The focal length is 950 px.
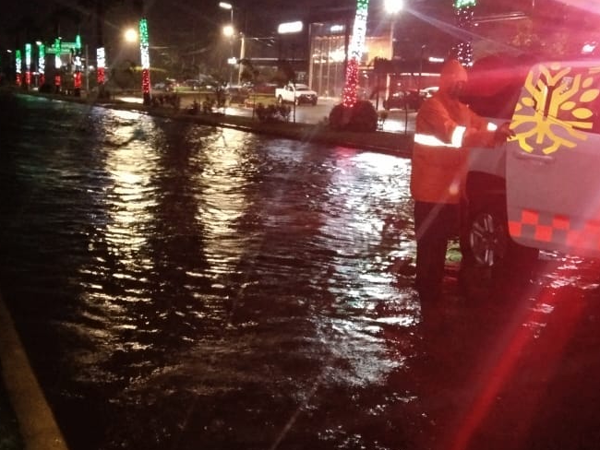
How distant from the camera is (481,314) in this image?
795cm

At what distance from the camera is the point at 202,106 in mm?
47404

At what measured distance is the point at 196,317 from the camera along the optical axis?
7.63 meters

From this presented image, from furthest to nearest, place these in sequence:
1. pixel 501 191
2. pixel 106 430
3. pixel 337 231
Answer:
pixel 337 231, pixel 501 191, pixel 106 430

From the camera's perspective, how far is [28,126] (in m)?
34.0

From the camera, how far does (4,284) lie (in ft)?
28.1

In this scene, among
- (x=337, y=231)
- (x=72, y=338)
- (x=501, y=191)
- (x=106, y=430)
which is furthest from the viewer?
(x=337, y=231)

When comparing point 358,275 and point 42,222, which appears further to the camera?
point 42,222

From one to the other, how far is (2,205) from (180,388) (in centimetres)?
849

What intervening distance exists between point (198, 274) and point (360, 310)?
1.90 m

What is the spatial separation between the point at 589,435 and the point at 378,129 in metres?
28.2

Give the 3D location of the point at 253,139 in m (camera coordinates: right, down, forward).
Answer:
(-1.47, -2.70, 29.94)

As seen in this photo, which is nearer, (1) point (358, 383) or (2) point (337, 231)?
(1) point (358, 383)

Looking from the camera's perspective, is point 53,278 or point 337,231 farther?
point 337,231

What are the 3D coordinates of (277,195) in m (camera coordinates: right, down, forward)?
(-0.37, -0.48, 15.31)

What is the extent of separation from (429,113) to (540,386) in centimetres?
217

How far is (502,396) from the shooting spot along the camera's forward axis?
19.7ft

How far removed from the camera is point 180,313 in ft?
25.5

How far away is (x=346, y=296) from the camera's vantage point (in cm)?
852

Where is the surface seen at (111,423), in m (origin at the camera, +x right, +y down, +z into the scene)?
(-1.06, 1.12, 5.34)

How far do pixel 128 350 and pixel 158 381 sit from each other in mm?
720

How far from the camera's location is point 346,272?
9.51 m

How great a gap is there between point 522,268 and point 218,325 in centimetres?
270
